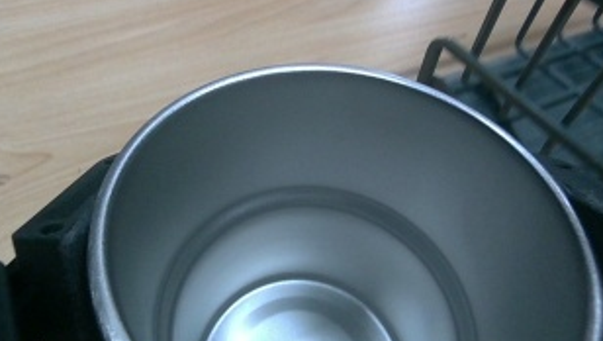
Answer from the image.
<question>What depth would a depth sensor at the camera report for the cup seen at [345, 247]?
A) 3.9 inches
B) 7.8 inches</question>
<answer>A</answer>
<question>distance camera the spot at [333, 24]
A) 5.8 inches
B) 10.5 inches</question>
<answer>B</answer>
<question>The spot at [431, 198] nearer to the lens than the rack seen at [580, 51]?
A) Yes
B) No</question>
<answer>A</answer>
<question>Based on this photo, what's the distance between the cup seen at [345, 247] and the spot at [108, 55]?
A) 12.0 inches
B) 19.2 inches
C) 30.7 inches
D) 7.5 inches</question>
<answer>D</answer>
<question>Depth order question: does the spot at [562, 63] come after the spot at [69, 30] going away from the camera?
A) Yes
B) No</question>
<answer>B</answer>
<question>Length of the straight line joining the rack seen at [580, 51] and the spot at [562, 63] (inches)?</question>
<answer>0.6 inches</answer>
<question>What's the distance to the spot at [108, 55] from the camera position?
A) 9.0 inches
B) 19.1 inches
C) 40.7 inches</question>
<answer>A</answer>
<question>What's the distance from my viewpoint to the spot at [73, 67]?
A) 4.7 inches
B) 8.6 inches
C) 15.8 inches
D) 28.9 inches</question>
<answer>B</answer>
